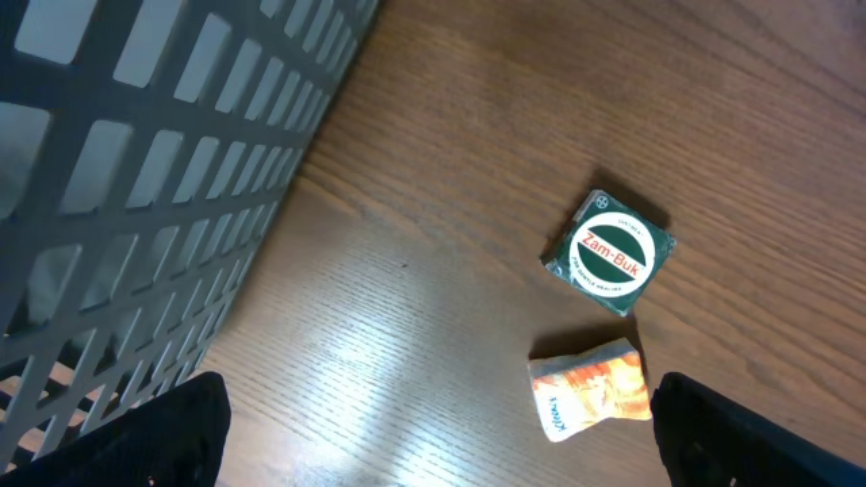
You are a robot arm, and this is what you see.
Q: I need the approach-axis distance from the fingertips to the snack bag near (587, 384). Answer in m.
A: 0.148 metres more.
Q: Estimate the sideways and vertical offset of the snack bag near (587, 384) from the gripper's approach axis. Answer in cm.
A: Move the gripper 10.0 centimetres right and 13.8 centimetres down.
